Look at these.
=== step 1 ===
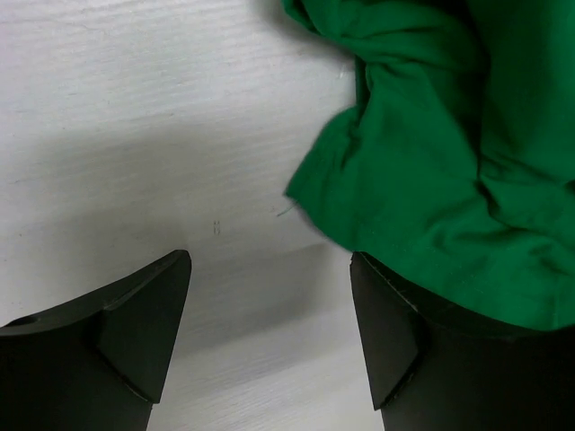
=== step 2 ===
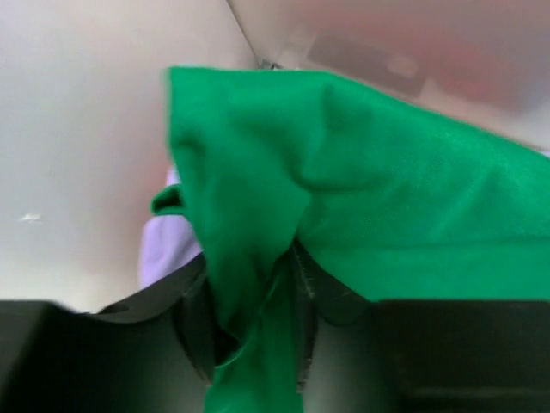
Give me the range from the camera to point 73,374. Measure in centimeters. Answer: The camera is 4.5 cm from point 73,374.
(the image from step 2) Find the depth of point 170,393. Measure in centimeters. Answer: Somewhere near 7.8 cm.
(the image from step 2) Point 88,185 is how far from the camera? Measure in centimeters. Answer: That's 21.7 cm.
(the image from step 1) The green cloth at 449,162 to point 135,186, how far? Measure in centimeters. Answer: I get 13.9 cm.
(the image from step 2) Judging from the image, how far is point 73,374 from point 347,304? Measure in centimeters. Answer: My estimate is 5.6 cm.
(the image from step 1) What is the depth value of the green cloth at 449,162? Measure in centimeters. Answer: It's about 16.5 cm away.
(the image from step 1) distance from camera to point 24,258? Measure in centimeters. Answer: 13.2 cm from the camera.
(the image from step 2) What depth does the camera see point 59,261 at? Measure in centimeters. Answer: 22.0 cm, roughly.
